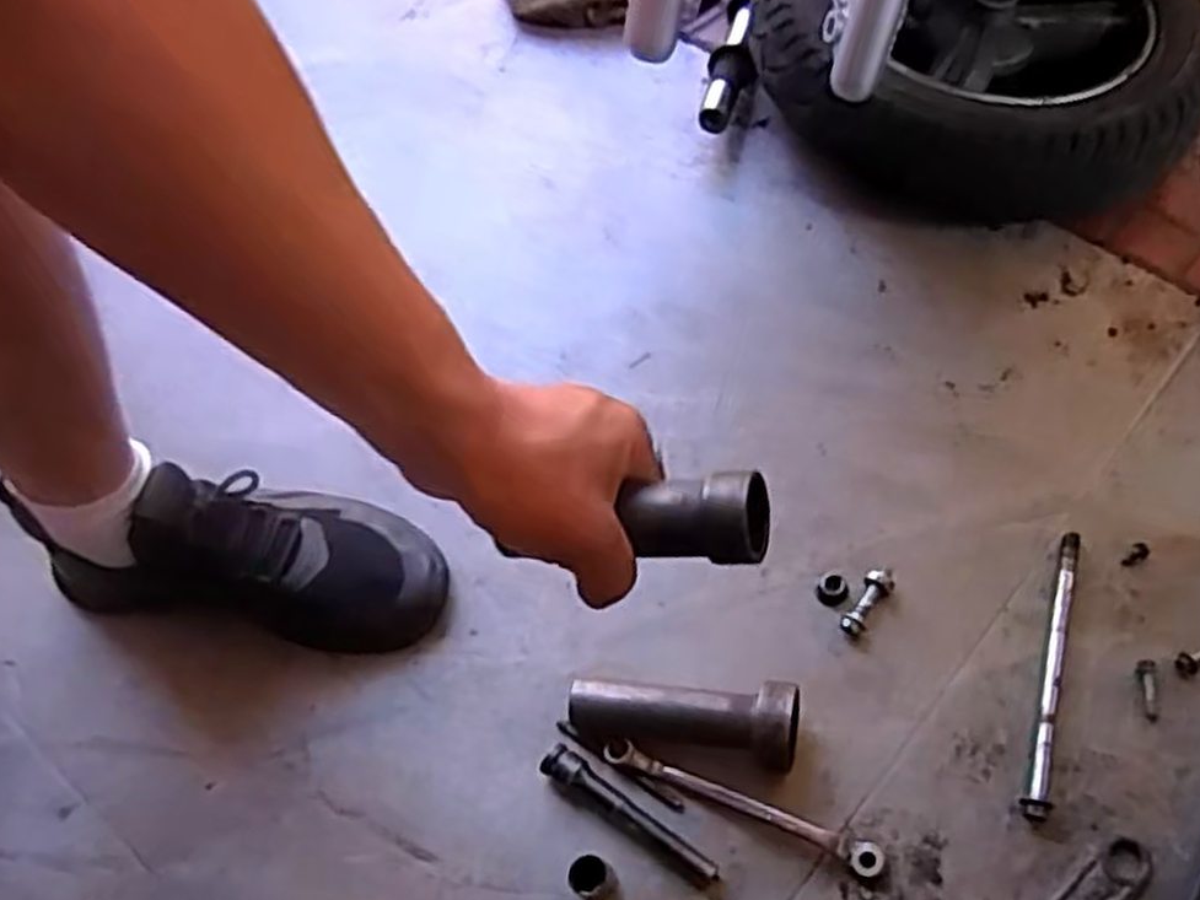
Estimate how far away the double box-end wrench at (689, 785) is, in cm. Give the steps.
Edges: (607, 745), (883, 880)
True size parallel to the image plane ≈ 19.2 cm
Apparent size = √((883 - 607)² + (880 - 745)²) = 307 px
Focal length ≈ 980 px
Depth = focal length × true size / apparent size = 980 × 19.2 / 307 = 61.3 cm
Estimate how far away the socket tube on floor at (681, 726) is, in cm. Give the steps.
Edges: (566, 700), (798, 732)
True size parallel to the image plane ≈ 14.8 cm
Apparent size = √((798 - 566)² + (732 - 700)²) = 234 px
Depth = focal length × true size / apparent size = 980 × 14.8 / 234 = 62.0 cm
